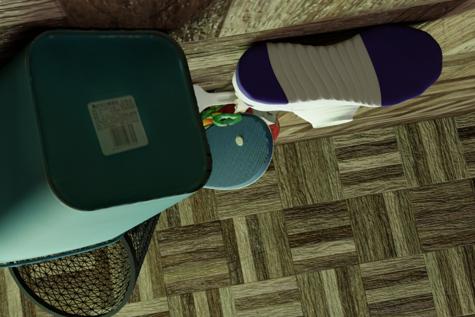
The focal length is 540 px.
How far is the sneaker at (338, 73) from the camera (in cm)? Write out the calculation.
Edges: (235, 72), (442, 64)
Physical size parallel to the image plane ≈ 24.8 cm
Size in the image = √((442 − 235)² + (72 − 64)²) = 207 px
Distance from the camera = focal length × physical size / size in the image = 540 × 24.8 / 207 = 64.7 cm
